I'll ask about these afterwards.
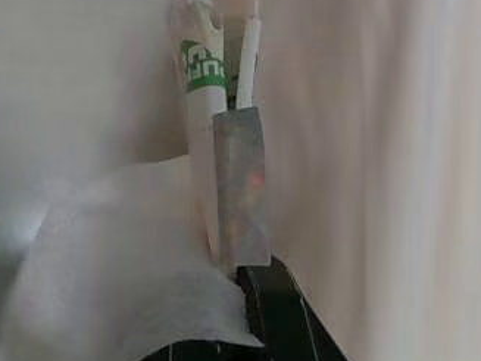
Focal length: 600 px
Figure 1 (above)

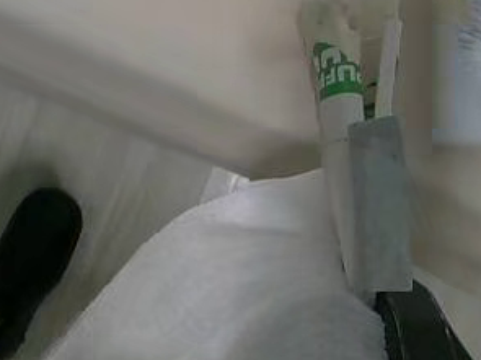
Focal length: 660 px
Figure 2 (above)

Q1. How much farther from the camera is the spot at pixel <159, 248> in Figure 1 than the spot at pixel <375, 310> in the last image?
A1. 0.9 inches

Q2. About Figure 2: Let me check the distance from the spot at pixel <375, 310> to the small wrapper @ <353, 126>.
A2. 0.9 inches

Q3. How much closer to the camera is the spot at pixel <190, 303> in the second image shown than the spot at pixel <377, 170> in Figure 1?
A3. 6.3 inches

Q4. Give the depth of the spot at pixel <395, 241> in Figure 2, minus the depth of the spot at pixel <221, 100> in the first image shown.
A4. -0.9 inches

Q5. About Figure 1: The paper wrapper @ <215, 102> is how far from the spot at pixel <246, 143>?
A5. 0.4 inches

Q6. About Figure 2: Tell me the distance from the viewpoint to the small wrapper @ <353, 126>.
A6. 3.4 inches

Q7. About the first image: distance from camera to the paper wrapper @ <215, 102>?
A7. 4.1 inches

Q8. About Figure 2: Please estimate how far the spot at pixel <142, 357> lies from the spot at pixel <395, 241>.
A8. 1.5 inches

